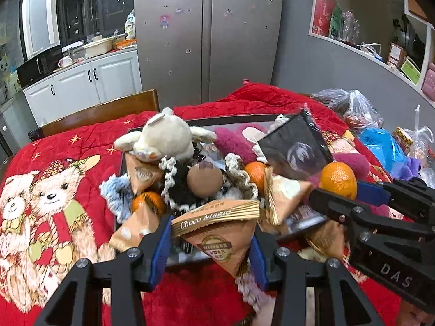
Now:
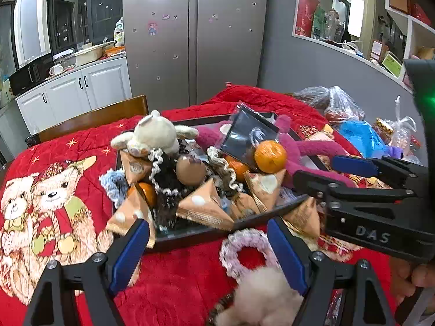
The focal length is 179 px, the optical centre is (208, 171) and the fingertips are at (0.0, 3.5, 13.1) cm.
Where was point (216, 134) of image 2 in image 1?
[237, 137]
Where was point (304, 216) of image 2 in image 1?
[330, 236]
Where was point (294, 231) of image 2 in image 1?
[316, 251]
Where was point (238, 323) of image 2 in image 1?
out of view
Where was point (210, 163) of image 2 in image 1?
[228, 173]
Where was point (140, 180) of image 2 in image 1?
[147, 189]
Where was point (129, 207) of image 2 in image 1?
[136, 223]
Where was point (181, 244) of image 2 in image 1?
[193, 265]
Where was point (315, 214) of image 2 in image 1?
[341, 235]
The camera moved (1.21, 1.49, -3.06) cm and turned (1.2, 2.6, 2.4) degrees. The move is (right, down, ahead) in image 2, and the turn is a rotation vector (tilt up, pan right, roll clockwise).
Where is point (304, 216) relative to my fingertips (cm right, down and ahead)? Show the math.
Match in image 1: (330, 236)
Lens distortion: too large to triangulate
Depth by eye ≈ 18.7 cm
Right of the camera ≈ 11.5 cm
Down from the camera ≈ 5.3 cm
Offset = (right, down, depth) − fingertips = (11.5, 5.3, 18.7) − (0.0, 3.5, 13.1) = (11.5, 1.8, 5.6) cm
Between the fingers? no
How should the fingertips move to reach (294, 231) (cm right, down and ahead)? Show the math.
Match in image 1: (316, 251)
Lens distortion: too large to triangulate
Depth by eye ≈ 19.4 cm
Right of the camera ≈ 10.6 cm
Down from the camera ≈ 7.4 cm
Offset = (right, down, depth) − fingertips = (10.6, 7.4, 19.4) − (0.0, 3.5, 13.1) = (10.6, 3.9, 6.3) cm
Between the fingers? no
